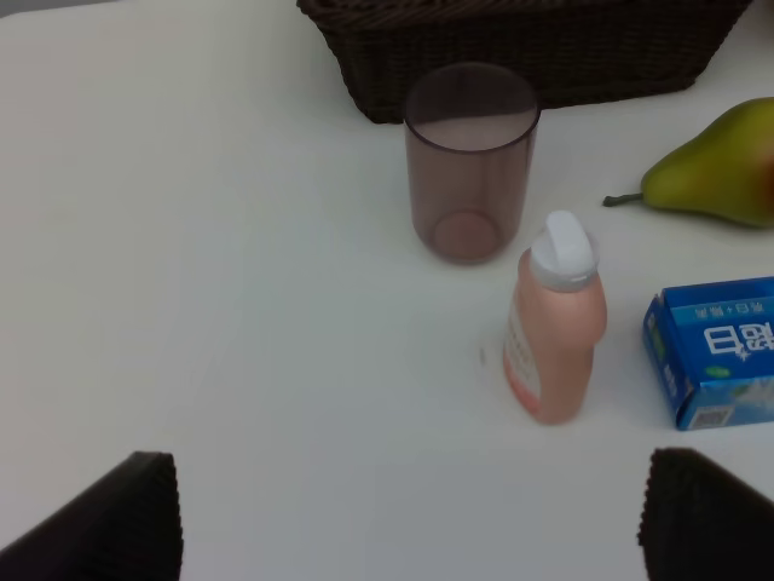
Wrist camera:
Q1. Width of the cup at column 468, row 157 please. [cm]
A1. Probably around 5.3 cm.

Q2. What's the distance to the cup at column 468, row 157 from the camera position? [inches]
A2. Its depth is about 11.5 in.

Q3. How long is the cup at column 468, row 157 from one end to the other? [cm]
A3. I'd put the cup at column 468, row 157 at 9.0 cm.

